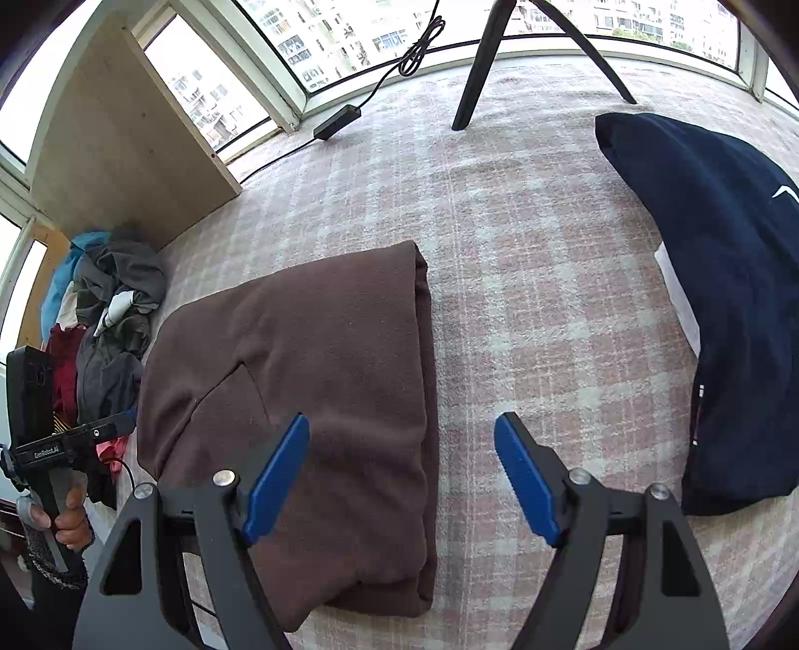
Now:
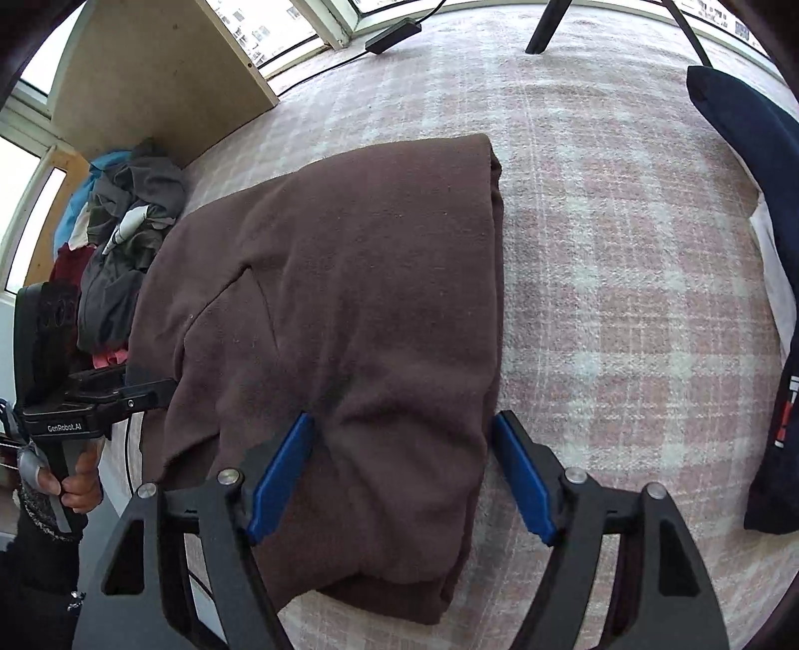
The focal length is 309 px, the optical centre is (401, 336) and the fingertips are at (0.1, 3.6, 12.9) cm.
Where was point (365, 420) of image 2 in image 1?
[338, 468]
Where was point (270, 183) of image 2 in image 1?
[248, 285]
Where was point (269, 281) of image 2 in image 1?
[257, 372]
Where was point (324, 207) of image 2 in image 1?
[296, 312]
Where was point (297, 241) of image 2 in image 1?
[277, 341]
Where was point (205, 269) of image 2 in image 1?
[201, 359]
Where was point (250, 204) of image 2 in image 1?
[234, 304]
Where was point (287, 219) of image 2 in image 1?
[267, 322]
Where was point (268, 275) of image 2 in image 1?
[256, 367]
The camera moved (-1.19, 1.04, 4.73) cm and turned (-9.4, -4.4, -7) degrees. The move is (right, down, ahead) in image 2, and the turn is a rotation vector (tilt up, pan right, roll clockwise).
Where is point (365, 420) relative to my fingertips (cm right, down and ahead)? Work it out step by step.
Same point in image 1: (338, 468)
Lens distortion: too large to triangulate
Estimated depth ~ 10.6 cm
Right of the camera = (x - centre x) * depth / focal length = (365 - 401) * 10.6 / 309 = -1.2 cm
Down from the camera = (y - centre y) * depth / focal length = (420 - 336) * 10.6 / 309 = 2.9 cm
From the fingertips = (right, down, depth) - fingertips = (-1.2, 2.9, 10.6) - (0.1, 3.6, 12.9) = (-1.3, -0.7, -2.3) cm
If I closed now, would that point be between the fingertips? maybe
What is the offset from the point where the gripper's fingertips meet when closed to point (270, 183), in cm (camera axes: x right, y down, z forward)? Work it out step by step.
Same point in image 1: (248, 285)
Lens distortion: too large to triangulate
Estimated depth ~ 15.7 cm
Right of the camera ~ -7.8 cm
Down from the camera ~ -9.2 cm
From the fingertips = (right, down, depth) - fingertips = (-7.8, -9.2, 15.7) - (0.1, 3.6, 12.9) = (-7.9, -12.8, 2.8) cm
If I closed now, would that point be between the fingertips? no
